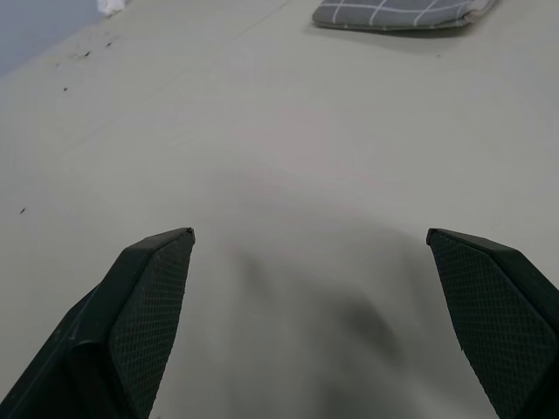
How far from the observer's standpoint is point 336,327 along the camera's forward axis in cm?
11.1

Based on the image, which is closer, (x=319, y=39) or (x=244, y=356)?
(x=244, y=356)

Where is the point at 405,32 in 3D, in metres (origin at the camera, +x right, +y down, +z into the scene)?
(0.079, -0.113, 0.214)

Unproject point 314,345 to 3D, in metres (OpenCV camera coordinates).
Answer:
(0.011, 0.043, 0.110)

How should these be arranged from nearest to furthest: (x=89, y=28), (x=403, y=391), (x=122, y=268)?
(x=122, y=268) → (x=403, y=391) → (x=89, y=28)

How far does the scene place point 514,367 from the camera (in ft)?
0.212

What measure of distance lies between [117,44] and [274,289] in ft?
1.315

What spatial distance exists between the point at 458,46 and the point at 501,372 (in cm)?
18.2

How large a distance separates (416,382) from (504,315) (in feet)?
0.123

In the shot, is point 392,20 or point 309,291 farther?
point 392,20

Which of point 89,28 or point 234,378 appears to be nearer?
point 234,378

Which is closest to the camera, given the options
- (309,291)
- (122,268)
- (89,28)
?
(122,268)

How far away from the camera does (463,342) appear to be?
0.266ft

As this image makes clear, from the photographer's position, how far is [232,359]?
111mm

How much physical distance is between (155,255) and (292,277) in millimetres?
61

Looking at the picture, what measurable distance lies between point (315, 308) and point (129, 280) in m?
0.069

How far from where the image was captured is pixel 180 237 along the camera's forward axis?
0.298 feet

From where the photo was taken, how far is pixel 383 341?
0.104 metres

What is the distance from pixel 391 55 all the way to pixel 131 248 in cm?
19.2

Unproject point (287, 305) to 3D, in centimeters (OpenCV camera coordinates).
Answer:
(0.3, 3.2, 12.0)

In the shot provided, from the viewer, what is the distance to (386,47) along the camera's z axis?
8.26 inches

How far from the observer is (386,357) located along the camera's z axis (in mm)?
101

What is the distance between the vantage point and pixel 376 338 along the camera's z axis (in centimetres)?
10.5
